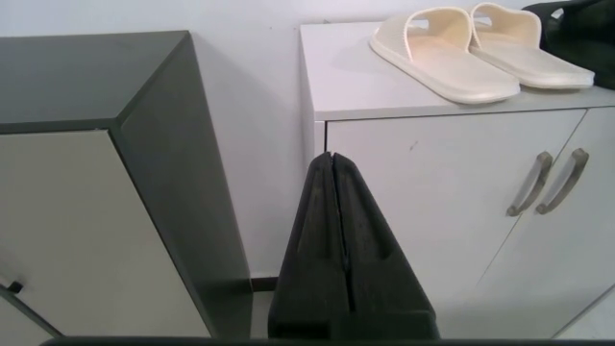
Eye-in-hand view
What's the range from the camera to pixel (88,326)? A rough figure will do.
about 50 cm
is pixel (470,201) closer than 20 cm to the camera
no
Which is closer: pixel (527,95), pixel (216,58)?
pixel (527,95)
Find the distance between pixel (488,87) and the camera. A rough figure will do.
about 26 cm
Guess how far pixel (31,100) is from the lens. A rough figure will do.
about 29 cm
What's the z-distance of pixel (441,179) from the camera? A rough figure will do.
about 32 cm
How distant is pixel (441,179) from pixel (31,100)? A rough figure will do.
about 41 cm
